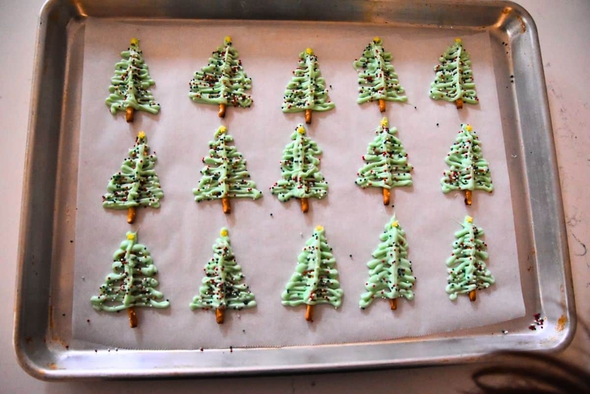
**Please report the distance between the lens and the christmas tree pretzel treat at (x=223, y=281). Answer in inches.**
18 in.

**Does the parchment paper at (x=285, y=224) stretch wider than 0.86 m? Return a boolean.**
False

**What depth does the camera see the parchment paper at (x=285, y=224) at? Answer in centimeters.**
49 cm.

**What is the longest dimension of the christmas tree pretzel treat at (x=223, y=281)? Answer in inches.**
3 in.

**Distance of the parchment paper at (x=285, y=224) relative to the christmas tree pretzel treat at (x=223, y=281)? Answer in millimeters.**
75 mm.

